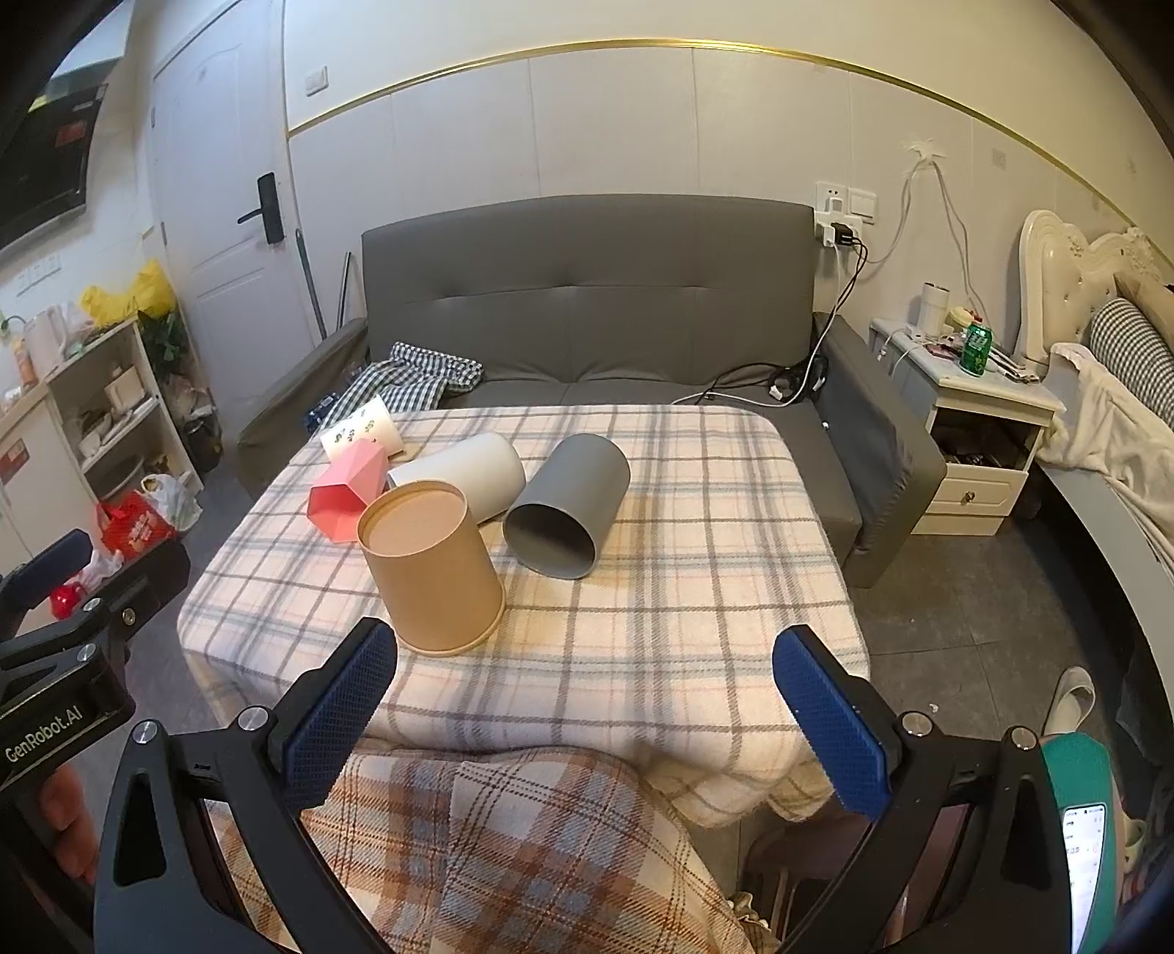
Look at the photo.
<question>If you ran a tape measure from the lens to each object, which of the dark grey cup at 556,528 or the tan cup at 422,544 would give the larger reading?</question>
<answer>the dark grey cup</answer>
<question>For the tan cup at 422,544 and the dark grey cup at 556,528 to be equally far from the camera by moving only the dark grey cup at 556,528, should the dark grey cup at 556,528 go toward the camera or away from the camera?</question>
<answer>toward the camera</answer>
